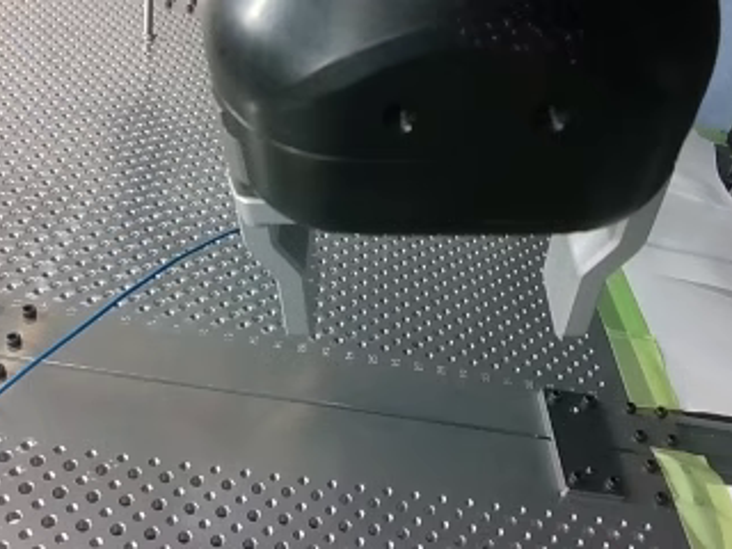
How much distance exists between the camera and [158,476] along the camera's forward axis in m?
0.46

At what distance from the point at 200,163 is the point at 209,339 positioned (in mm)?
251

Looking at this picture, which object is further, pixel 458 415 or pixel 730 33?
pixel 730 33

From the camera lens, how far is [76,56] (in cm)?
84.4

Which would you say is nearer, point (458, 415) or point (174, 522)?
point (174, 522)

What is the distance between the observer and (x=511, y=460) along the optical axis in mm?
530

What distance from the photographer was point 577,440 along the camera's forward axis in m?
0.55

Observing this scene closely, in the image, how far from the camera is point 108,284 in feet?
1.89

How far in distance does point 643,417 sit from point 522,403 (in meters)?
0.11

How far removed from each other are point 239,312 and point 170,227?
123mm

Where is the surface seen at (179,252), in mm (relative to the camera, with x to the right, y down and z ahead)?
(-166, -19, 623)

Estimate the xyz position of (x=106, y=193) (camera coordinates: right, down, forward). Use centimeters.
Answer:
(-24.3, -7.6, 66.2)

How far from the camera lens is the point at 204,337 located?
555mm

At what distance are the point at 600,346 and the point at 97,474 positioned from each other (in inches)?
17.80

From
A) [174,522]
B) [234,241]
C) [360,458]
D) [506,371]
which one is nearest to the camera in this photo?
[174,522]

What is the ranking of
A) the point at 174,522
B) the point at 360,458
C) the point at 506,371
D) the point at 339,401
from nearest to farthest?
1. the point at 174,522
2. the point at 360,458
3. the point at 339,401
4. the point at 506,371

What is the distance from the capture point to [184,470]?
1.520 ft

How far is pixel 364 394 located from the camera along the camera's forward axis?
0.55 meters

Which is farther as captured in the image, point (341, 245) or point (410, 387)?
point (341, 245)

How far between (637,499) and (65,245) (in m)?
0.51

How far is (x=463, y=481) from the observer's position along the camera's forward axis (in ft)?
1.66

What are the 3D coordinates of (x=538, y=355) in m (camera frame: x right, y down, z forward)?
(0.157, 0.074, 0.628)

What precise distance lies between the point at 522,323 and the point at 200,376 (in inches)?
12.03
